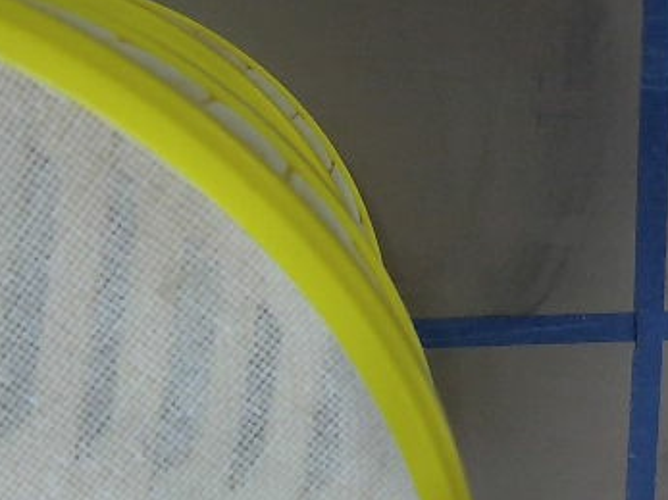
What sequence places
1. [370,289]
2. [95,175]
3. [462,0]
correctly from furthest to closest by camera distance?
[462,0], [95,175], [370,289]

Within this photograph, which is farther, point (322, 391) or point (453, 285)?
point (453, 285)

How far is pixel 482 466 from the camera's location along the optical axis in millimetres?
297

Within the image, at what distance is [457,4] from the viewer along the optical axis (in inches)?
10.61

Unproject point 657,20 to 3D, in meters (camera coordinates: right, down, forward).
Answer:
(0.099, -0.071, 0.268)

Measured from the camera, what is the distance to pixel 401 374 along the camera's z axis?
12.3 centimetres

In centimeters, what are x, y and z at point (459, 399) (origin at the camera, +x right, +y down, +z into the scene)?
(4.1, 5.0, 29.2)

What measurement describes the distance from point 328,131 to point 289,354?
0.138 meters

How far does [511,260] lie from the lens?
283 millimetres

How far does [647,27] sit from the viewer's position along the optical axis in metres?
0.269

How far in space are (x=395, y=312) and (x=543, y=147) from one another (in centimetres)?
16.5

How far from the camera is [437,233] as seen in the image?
283 millimetres

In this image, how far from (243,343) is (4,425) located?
0.164 ft

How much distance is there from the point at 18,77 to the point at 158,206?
0.029m

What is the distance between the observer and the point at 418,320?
0.288 meters

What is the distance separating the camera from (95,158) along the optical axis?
147 mm

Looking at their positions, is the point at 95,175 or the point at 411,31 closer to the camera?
the point at 95,175

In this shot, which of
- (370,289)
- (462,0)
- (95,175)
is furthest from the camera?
(462,0)

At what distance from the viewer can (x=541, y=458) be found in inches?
11.64

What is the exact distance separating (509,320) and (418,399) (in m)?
0.169

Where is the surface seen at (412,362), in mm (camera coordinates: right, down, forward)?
(11, 16, 126)

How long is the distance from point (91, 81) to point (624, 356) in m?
0.224

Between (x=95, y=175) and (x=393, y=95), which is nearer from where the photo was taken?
(x=95, y=175)
